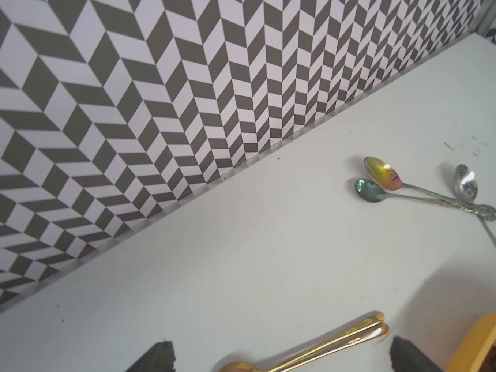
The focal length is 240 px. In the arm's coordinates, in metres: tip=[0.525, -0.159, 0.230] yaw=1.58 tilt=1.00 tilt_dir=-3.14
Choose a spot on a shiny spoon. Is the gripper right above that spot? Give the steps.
Shiny spoon: at (384, 175)
Spot straight below the gripper: (265, 352)
Error right in the picture ~ 0.177 m
Error up in the picture ~ 0.211 m
Picture right, in the arm's axes = (cos(yaw), sin(yaw)) = (cos(1.58), sin(1.58)) = (-0.009, 1.000)
Picture up, in the arm's axes = (-sin(yaw), cos(yaw)) = (-1.000, -0.009)
Move = error right * picture right + error up * picture up = 0.177 * (-0.009, 1.000) + 0.211 * (-1.000, -0.009) = (-0.213, 0.175) m
Target = tip + move = (0.525, -0.159) + (-0.213, 0.175) = (0.312, 0.016) m
Distance to move = sqrt((-0.213)**2 + 0.175**2) = 0.276 m
Lined up (within 0.02 m)? 0.276 >= 0.02, so no
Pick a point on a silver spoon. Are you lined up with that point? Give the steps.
Silver spoon: at (466, 186)
Spot straight below the gripper: (265, 352)
Error right in the picture ~ 0.302 m
Error up in the picture ~ 0.201 m
Picture right, in the arm's axes = (cos(yaw), sin(yaw)) = (cos(1.58), sin(1.58)) = (-0.009, 1.000)
Picture up, in the arm's axes = (-sin(yaw), cos(yaw)) = (-1.000, -0.009)
Move = error right * picture right + error up * picture up = 0.302 * (-0.009, 1.000) + 0.201 * (-1.000, -0.009) = (-0.204, 0.300) m
Target = tip + move = (0.525, -0.159) + (-0.204, 0.300) = (0.321, 0.141) m
Distance to move = sqrt((-0.204)**2 + 0.300**2) = 0.363 m
Lined up (within 0.02 m)? 0.363 >= 0.02, so no
